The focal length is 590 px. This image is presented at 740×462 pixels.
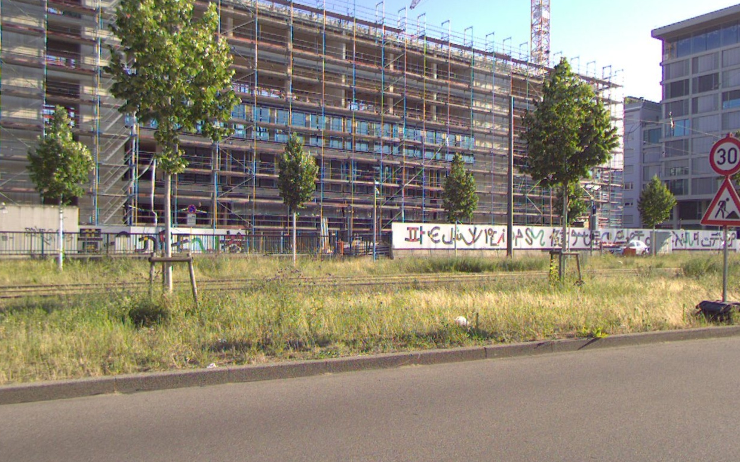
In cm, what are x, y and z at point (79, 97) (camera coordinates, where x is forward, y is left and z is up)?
(3934, 1982, 874)

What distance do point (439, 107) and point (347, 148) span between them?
56.4ft

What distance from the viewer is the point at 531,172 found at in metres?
14.9

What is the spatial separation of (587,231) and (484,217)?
1329cm

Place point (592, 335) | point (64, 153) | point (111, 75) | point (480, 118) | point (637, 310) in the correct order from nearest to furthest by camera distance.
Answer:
1. point (592, 335)
2. point (111, 75)
3. point (637, 310)
4. point (64, 153)
5. point (480, 118)

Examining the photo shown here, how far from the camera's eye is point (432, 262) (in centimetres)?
2634

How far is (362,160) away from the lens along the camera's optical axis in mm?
54721

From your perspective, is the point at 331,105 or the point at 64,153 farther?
the point at 331,105

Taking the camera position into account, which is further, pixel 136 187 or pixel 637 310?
pixel 136 187

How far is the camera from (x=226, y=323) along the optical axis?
26.3 ft

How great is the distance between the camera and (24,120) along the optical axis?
1462 inches

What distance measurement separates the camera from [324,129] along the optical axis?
50.8 meters

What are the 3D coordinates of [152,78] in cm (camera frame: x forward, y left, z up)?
(865, 326, 219)

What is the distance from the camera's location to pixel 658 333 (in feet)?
27.1

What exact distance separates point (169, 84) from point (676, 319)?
868 cm

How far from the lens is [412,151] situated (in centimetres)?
5662

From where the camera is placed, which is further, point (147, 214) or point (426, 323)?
point (147, 214)

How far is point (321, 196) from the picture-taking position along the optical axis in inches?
2043

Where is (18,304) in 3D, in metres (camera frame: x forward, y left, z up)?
(10.74, 6.54, -1.32)

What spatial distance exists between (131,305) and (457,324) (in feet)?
16.2

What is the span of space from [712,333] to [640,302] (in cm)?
207

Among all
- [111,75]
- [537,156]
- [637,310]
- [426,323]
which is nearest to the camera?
[426,323]

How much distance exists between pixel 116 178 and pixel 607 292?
3769 centimetres
